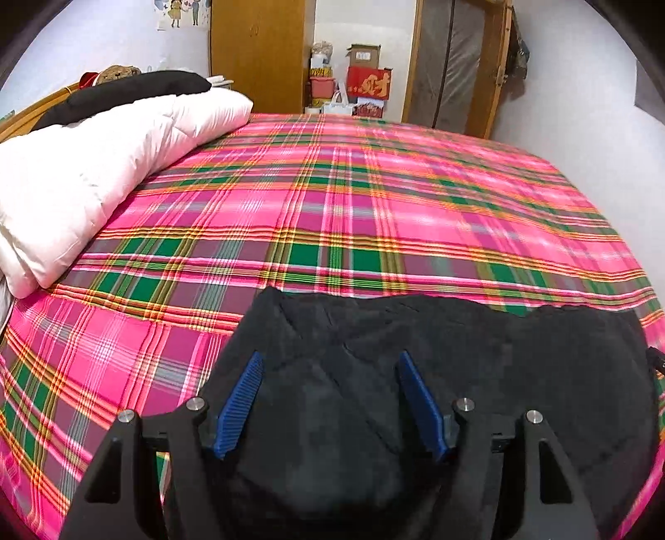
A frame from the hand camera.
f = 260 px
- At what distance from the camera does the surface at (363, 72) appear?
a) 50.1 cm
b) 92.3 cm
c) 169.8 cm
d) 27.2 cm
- c
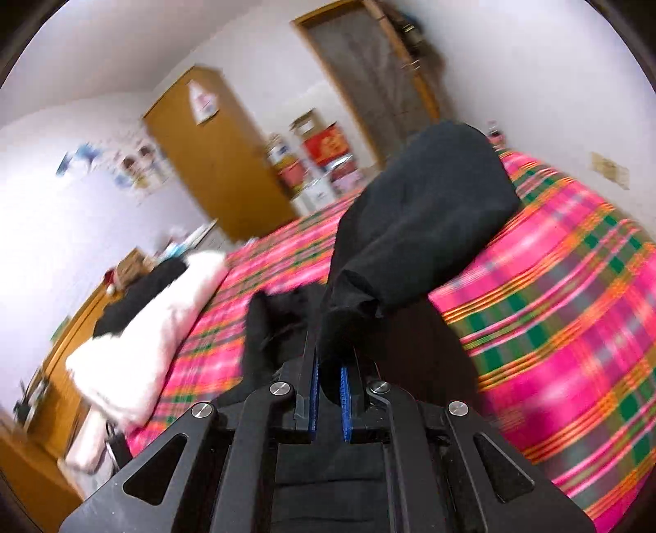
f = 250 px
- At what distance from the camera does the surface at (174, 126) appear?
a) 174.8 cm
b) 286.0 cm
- a
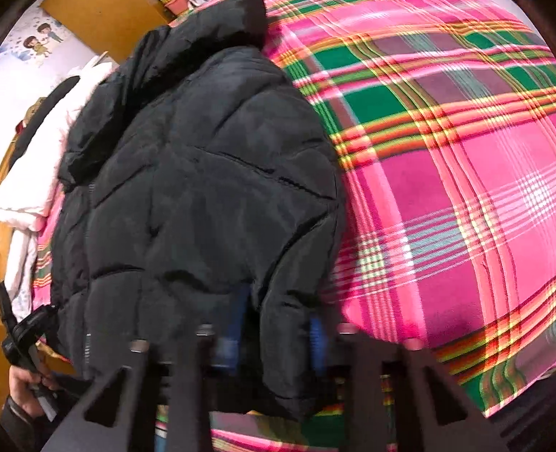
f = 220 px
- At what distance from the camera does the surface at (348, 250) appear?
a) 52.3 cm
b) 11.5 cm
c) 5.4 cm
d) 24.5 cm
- b
